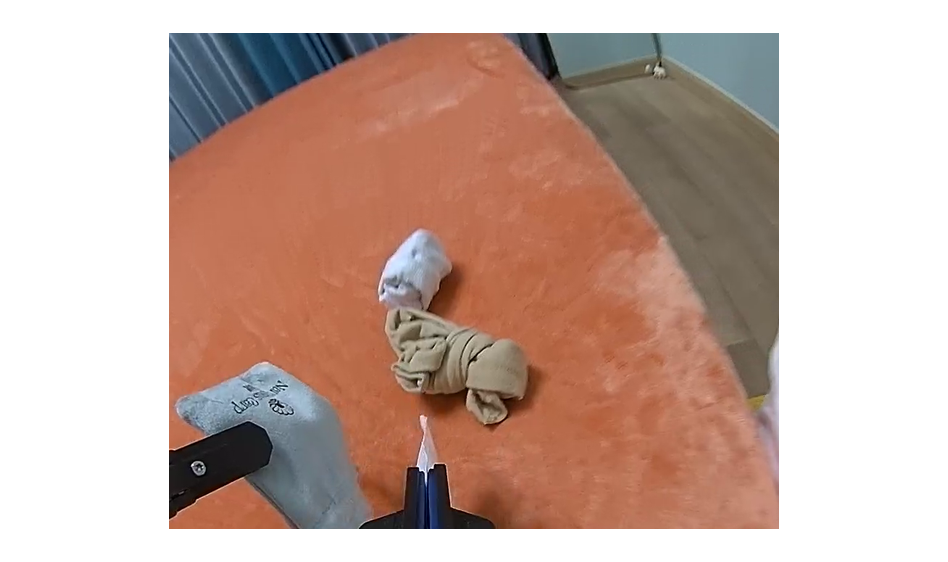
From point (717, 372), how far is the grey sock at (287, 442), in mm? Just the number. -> 238
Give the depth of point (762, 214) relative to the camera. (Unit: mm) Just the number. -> 974
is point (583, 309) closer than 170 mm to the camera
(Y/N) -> N
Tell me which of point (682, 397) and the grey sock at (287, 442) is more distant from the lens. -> point (682, 397)
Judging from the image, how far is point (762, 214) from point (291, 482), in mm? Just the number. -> 1182
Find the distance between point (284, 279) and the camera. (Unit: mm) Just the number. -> 452
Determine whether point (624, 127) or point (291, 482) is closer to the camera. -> point (291, 482)
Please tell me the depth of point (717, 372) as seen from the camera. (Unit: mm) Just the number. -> 240
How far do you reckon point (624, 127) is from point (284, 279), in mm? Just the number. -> 1327
